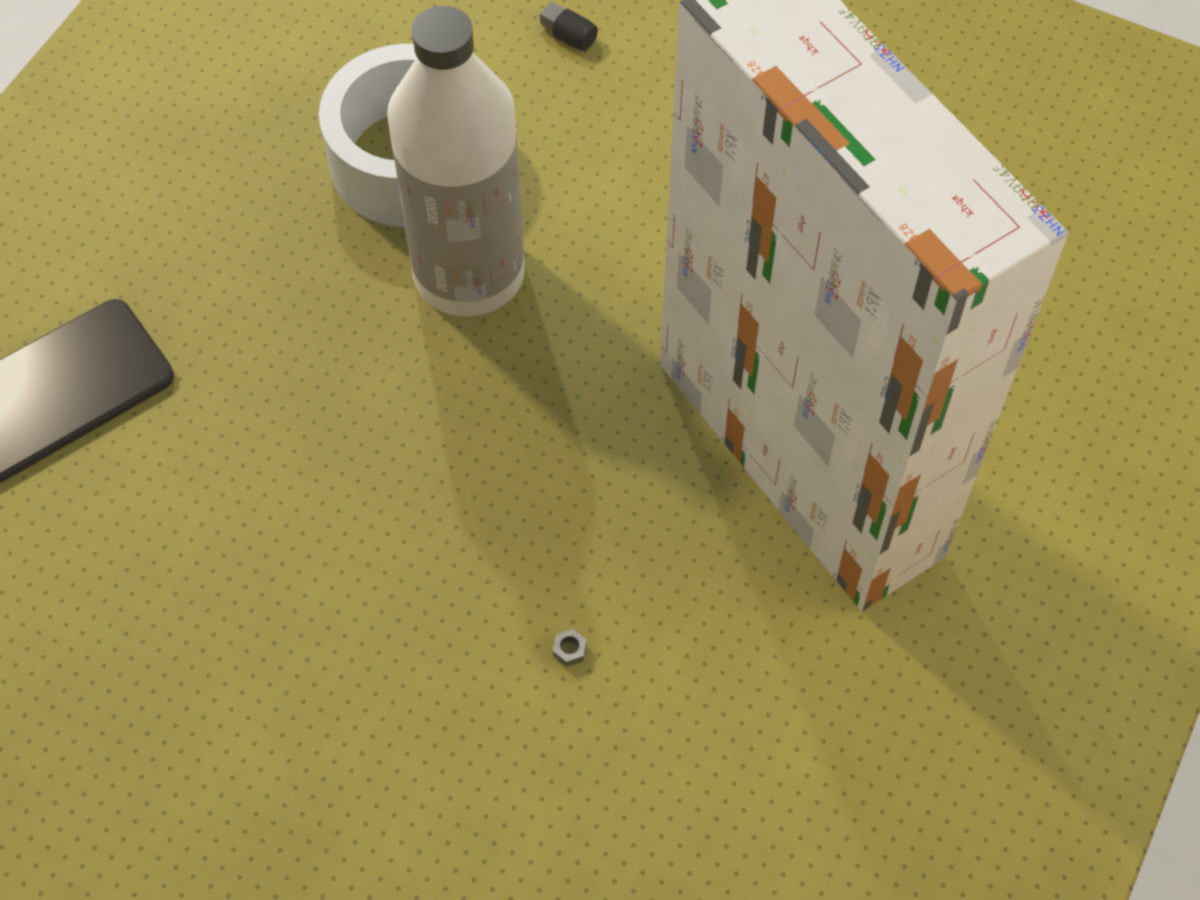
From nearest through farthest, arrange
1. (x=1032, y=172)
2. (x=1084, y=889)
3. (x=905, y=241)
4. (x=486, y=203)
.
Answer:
(x=905, y=241) < (x=1084, y=889) < (x=486, y=203) < (x=1032, y=172)

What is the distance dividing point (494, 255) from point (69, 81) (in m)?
0.327

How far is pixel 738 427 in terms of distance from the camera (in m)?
0.992

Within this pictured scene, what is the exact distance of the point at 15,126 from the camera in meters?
1.135

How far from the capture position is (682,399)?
1040mm

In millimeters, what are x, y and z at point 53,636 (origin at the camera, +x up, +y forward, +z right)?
(-98, 970, -288)

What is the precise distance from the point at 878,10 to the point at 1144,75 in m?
0.172

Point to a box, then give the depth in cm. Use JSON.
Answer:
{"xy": [842, 280], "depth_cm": 79.2}

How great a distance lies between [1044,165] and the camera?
1120 mm

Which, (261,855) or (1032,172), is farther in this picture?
(1032,172)

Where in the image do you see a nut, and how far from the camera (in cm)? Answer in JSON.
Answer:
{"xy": [564, 639], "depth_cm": 96.3}

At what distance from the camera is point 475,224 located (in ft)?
3.250

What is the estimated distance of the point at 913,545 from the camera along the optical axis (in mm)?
937

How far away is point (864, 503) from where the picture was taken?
897 mm

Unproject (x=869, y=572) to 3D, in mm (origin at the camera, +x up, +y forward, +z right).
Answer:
(-62, 937, 138)

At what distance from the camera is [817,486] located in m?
0.938

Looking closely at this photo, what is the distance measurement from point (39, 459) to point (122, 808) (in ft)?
0.691

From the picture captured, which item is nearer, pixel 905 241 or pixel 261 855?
pixel 905 241

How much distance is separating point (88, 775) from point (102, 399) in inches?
8.57
